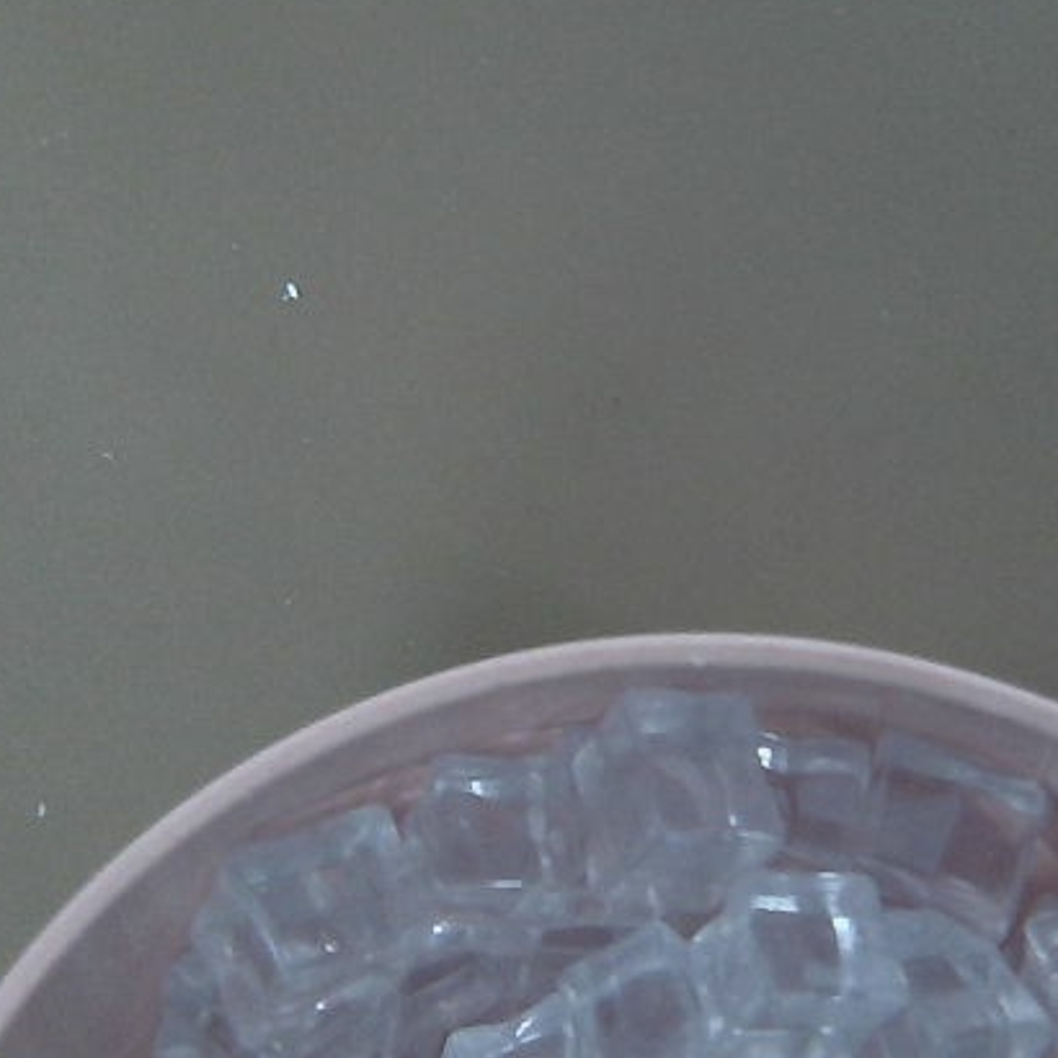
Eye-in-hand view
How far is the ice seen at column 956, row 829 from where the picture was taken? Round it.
About 15 centimeters
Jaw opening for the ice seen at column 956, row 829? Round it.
About 2 centimeters
